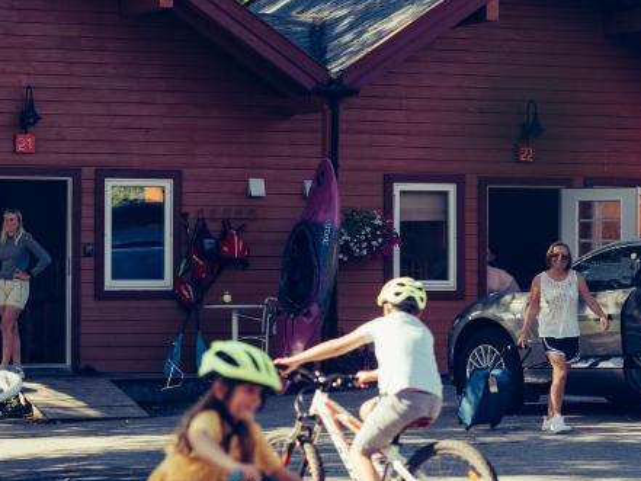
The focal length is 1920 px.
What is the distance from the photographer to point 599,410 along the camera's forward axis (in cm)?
1816

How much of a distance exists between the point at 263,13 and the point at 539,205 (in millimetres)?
4965

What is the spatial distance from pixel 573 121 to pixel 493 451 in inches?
367

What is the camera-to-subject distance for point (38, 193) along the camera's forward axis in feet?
75.0

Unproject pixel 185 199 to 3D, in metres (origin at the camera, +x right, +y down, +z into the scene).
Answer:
(-1.50, -0.45, 21.36)

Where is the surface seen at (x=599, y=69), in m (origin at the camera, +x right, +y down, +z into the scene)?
(3.37, -2.07, 23.10)

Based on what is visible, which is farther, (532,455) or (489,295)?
(489,295)

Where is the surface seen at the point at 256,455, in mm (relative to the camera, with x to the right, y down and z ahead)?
(-223, 751, 6742)

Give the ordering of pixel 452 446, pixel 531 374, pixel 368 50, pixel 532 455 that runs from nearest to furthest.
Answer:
1. pixel 452 446
2. pixel 532 455
3. pixel 531 374
4. pixel 368 50

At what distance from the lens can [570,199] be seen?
22829mm

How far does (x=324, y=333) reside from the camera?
71.2ft

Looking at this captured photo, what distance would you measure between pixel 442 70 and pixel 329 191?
255cm

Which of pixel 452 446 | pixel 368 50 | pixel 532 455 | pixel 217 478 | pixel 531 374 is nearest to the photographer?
pixel 217 478

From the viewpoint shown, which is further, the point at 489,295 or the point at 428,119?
the point at 428,119

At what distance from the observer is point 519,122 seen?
22722 mm

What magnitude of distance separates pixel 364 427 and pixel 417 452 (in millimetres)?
318

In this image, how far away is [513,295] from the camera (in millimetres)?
17614

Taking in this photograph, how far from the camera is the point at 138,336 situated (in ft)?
69.4

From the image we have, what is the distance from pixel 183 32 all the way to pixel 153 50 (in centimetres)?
42

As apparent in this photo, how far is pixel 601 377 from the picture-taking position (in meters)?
16.7

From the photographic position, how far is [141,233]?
69.9 feet

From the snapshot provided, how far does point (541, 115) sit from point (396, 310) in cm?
1347
